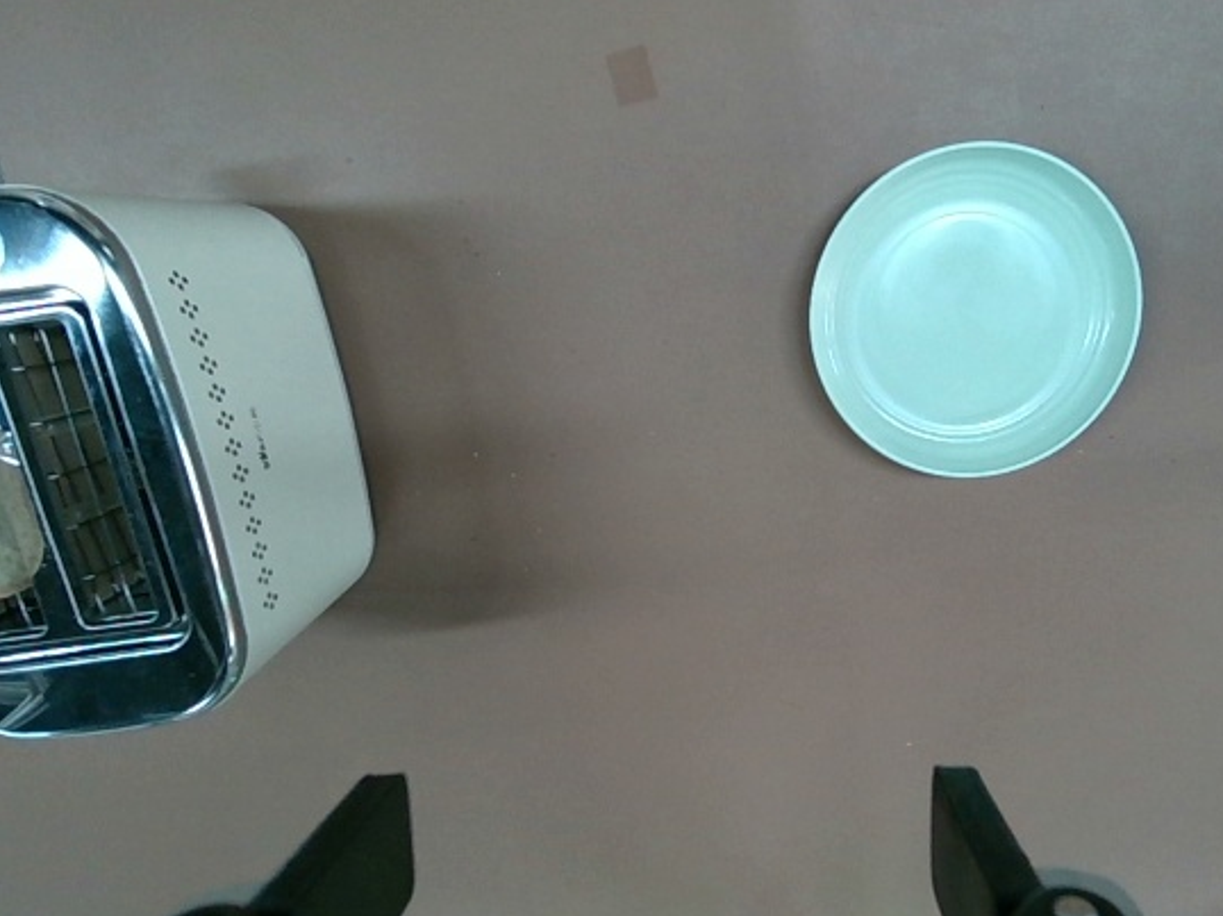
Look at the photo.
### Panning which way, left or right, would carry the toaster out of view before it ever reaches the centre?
right

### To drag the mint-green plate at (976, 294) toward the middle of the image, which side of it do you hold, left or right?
left

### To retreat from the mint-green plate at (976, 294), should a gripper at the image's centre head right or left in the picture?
left

